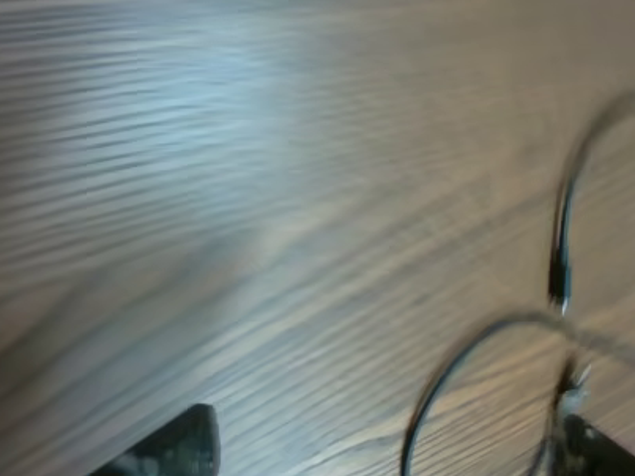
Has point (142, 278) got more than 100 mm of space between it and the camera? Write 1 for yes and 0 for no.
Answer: 1
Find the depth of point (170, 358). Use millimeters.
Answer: 222 mm
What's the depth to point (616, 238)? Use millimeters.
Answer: 314 mm
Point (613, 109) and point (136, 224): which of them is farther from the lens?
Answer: point (613, 109)
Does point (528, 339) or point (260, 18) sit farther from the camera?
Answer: point (528, 339)
